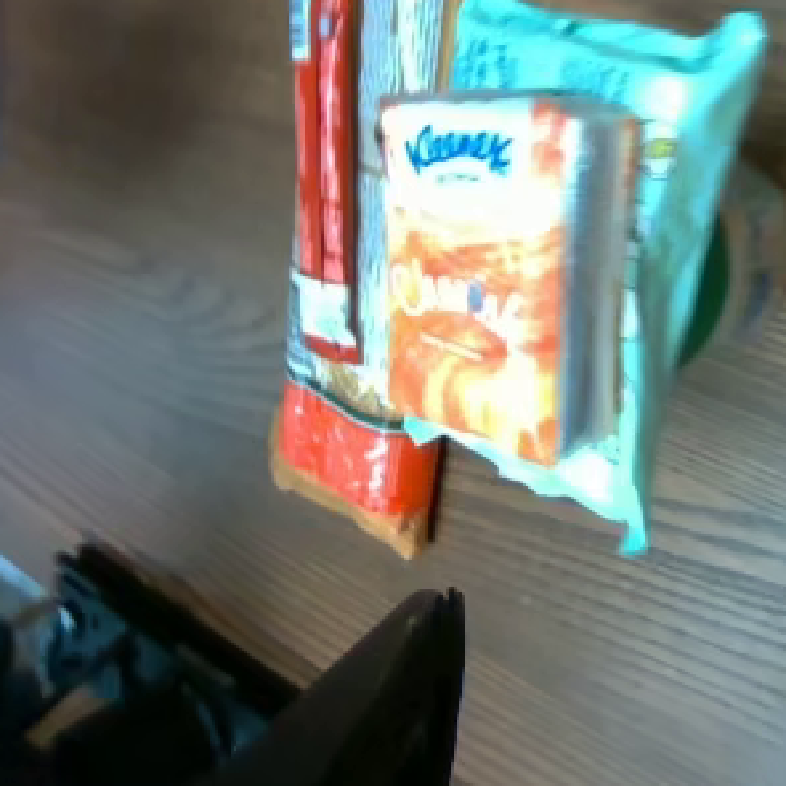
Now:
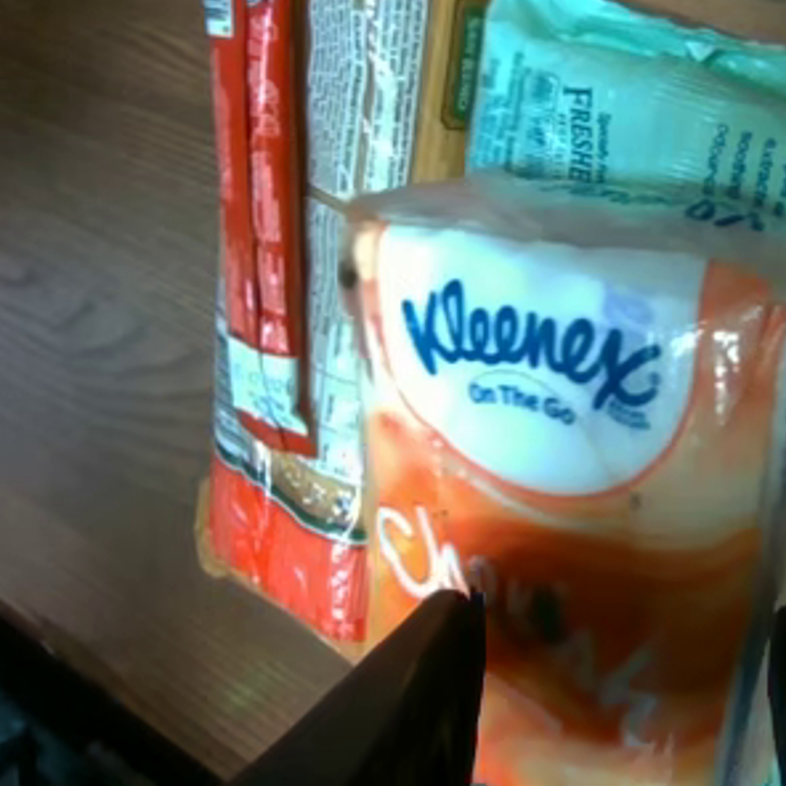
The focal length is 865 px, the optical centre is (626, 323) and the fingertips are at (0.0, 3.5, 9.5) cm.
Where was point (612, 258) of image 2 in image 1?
[497, 103]
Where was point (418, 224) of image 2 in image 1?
[412, 102]
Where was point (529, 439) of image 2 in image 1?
[461, 195]
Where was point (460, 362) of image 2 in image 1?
[431, 164]
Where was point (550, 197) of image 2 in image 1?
[479, 94]
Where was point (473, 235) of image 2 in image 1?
[438, 101]
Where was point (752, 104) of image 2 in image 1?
[583, 45]
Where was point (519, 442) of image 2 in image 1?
[457, 198]
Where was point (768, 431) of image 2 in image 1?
[562, 174]
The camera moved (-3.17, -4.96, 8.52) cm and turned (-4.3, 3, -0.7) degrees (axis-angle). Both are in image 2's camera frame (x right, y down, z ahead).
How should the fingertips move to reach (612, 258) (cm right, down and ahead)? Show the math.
Match in image 1: (497, 103)
Lens distortion: small
Corrected for the turn = (497, 103) rotated by (4.3, -3, 0.7) degrees = (450, 28)
Shift in y = 28 - 258 = -230 px
Pixels from centre = 28 - 323 = -295 px
Depth = (focal length × move down - pixels from centre × move ahead) / shift = (865 × (-4.96) - (-295) × 8.52) / (-230) = (-4290.4 - (-2513.4)) / (-230) = -1777 / (-230) = 7.7 cm
Right of the camera = (x - centre x) × depth / focal length = (612 - 626) × 7.7 / 865 = -0.1 cm
Down from the camera = (y - centre y) × depth / focal length = (258 - 323) × 7.7 / 865 = -0.6 cm
From the fingertips = (right, down, depth) - fingertips = (-0.1, -0.6, 7.7) - (0.0, 3.5, 9.5) = (-0.1, -4.1, -1.8) cm
Would the fingertips close on that exact spot? no
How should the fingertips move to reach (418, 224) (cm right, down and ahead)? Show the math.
Match in image 1: (412, 102)
Lens distortion: small
Corrected for the turn = (412, 102) rotated by (4.3, -3, 0.7) degrees = (361, 25)
Shift in y = 25 - 224 = -199 px
Pixels from centre = 25 - 323 = -298 px
Depth = (focal length × move down - pixels from centre × move ahead) / shift = (865 × (-4.96) - (-298) × 8.52) / (-199) = (-4290.4 - (-2538.96)) / (-199) = -1751.44 / (-199) = 8.8 cm
Right of the camera = (x - centre x) × depth / focal length = (418 - 626) × 8.8 / 865 = -2.1 cm
Down from the camera = (y - centre y) × depth / focal length = (224 - 323) × 8.8 / 865 = -1.0 cm
From the fingertips = (right, down, depth) - fingertips = (-2.1, -1.0, 8.8) - (0.0, 3.5, 9.5) = (-2.1, -4.5, -0.7) cm
Would the fingertips close on that exact spot? no
